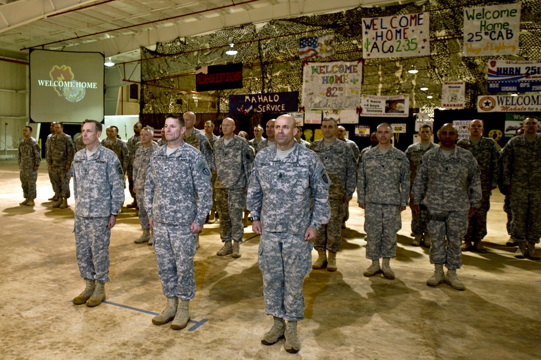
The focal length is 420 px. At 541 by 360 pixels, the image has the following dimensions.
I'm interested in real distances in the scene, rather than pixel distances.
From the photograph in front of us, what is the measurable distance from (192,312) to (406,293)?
2.18 meters

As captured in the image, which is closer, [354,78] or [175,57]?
[354,78]

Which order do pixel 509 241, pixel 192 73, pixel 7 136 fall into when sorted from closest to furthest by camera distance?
pixel 509 241
pixel 192 73
pixel 7 136

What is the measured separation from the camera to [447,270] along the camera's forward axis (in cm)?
473

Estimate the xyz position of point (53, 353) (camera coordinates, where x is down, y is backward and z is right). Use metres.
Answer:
(1.24, -3.03, -1.55)

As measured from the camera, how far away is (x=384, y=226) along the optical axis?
4832 millimetres

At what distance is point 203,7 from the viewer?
14.3 metres

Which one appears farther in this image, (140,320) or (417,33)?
(417,33)

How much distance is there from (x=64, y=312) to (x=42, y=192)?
8.95 m

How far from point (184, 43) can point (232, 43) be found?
163 cm

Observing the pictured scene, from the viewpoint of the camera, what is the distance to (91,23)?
1673 centimetres

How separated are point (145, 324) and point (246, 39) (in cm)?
813

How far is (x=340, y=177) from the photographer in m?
5.10

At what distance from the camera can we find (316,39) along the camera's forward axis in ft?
29.7

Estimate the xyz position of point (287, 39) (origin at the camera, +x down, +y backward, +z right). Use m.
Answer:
(-3.17, -9.53, 0.38)

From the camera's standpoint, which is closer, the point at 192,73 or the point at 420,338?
the point at 420,338

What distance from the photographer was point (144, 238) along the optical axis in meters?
6.41

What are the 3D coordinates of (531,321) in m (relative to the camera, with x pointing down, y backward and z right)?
(1.25, -3.73, 2.30)

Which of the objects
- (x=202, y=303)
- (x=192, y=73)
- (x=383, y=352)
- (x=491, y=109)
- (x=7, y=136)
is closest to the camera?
(x=383, y=352)

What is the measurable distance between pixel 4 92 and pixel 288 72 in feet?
72.1

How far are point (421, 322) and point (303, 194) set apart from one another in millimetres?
1618

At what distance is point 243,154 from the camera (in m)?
5.77

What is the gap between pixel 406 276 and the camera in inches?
195
